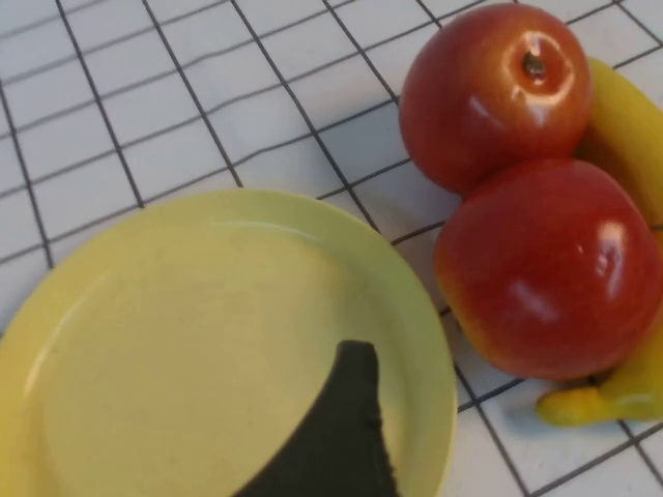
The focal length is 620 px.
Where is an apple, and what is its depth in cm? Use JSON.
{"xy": [549, 266], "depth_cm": 20.3}
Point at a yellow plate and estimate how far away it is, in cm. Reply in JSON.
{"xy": [169, 356], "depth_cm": 27.7}
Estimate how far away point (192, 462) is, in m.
0.254
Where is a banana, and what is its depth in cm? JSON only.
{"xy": [623, 140], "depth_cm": 26.6}
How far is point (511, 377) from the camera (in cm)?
26.2
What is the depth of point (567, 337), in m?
0.206
